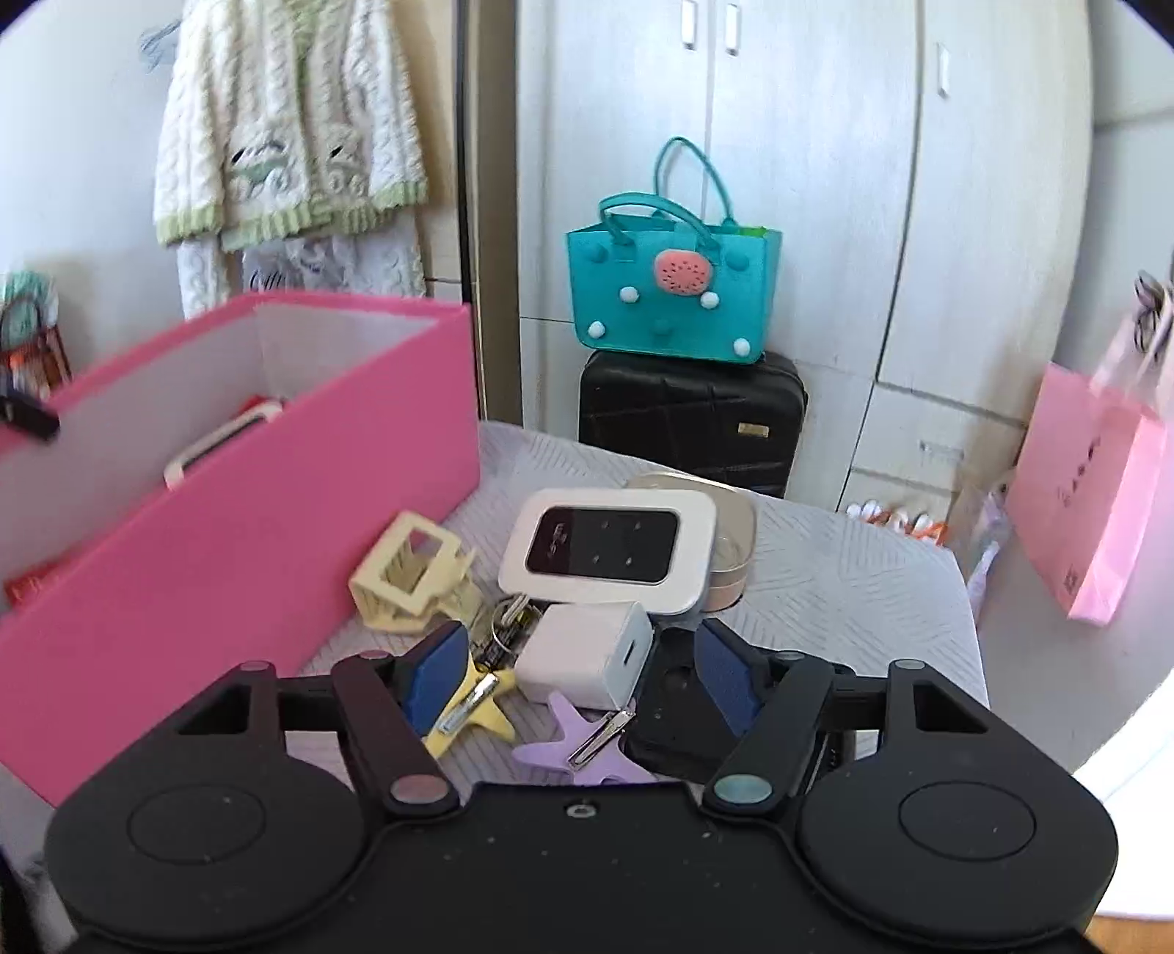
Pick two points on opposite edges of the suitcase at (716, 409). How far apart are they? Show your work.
Real size ≈ 34.4 cm
Edges: (582, 375), (800, 431)
Apparent size = √((800 - 582)² + (431 - 375)²) = 225 px
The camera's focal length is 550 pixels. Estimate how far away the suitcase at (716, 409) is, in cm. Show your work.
Depth = focal length · real size / apparent size = 550 · 34.4 / 225 = 84.1 cm
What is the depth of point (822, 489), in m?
1.039
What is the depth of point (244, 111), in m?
0.631
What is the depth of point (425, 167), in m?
1.002
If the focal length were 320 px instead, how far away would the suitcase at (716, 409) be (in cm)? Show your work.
Depth = focal length · real size / apparent size = 320 · 34.4 / 225 = 48.9 cm
